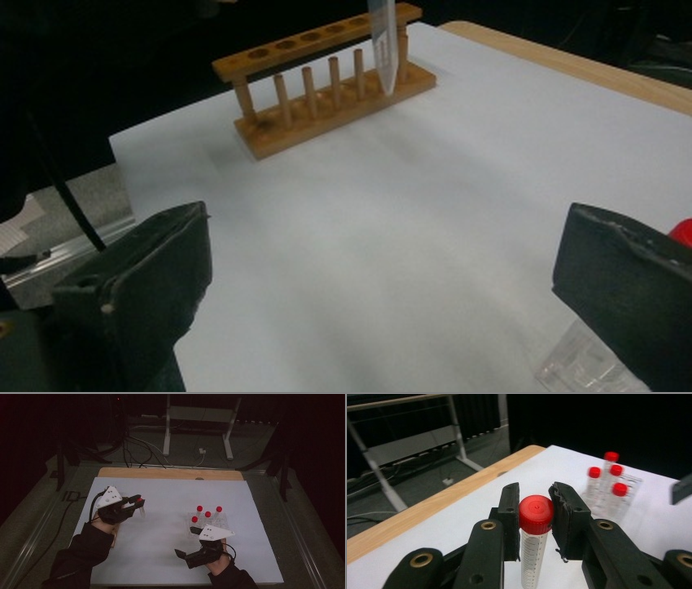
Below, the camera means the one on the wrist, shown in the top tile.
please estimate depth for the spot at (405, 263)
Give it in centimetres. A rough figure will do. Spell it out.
Twenty-six centimetres
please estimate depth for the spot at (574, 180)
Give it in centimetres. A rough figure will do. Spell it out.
Thirty-one centimetres
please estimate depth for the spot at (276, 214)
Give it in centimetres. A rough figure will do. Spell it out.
Thirty-one centimetres
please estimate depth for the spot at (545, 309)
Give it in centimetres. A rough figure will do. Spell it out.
Twenty-three centimetres
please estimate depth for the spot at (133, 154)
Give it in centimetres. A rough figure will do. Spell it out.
Forty centimetres
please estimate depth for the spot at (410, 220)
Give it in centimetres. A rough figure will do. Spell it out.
Twenty-nine centimetres
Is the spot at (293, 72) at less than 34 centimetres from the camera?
No
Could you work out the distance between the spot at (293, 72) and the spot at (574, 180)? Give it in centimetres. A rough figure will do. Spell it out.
Thirty-seven centimetres
